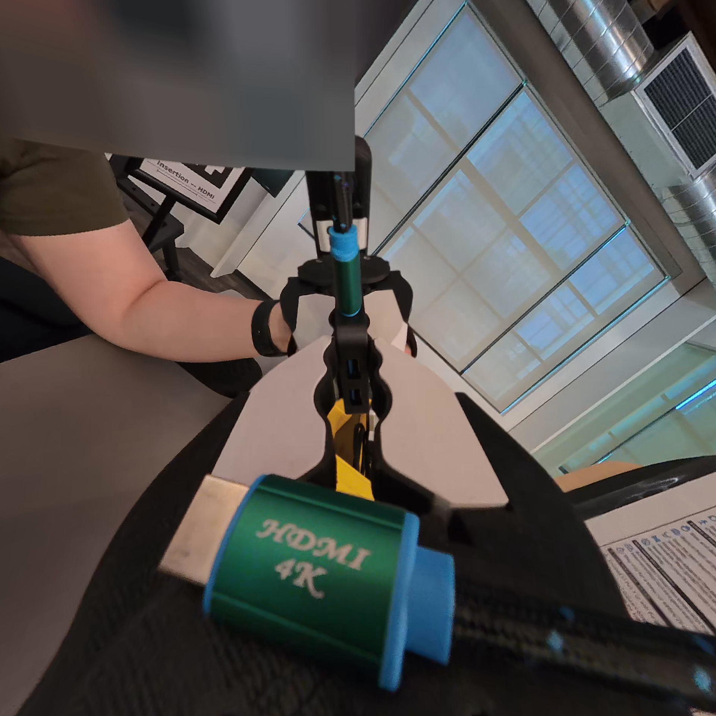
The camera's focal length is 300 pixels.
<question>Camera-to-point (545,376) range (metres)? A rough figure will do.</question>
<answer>Around 3.3m.</answer>
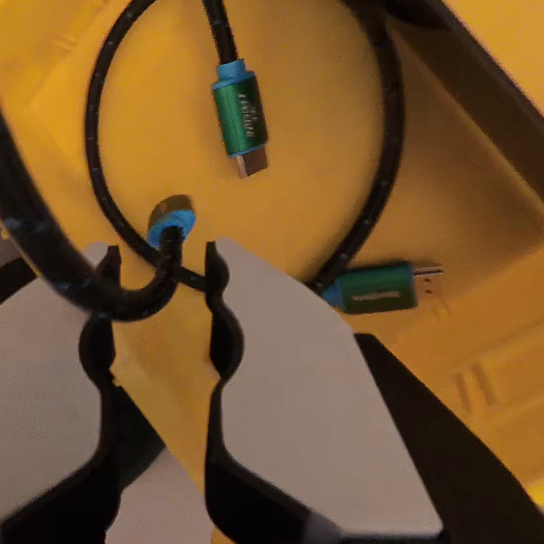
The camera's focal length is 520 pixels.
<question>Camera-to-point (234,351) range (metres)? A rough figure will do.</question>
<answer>Around 0.1m.</answer>
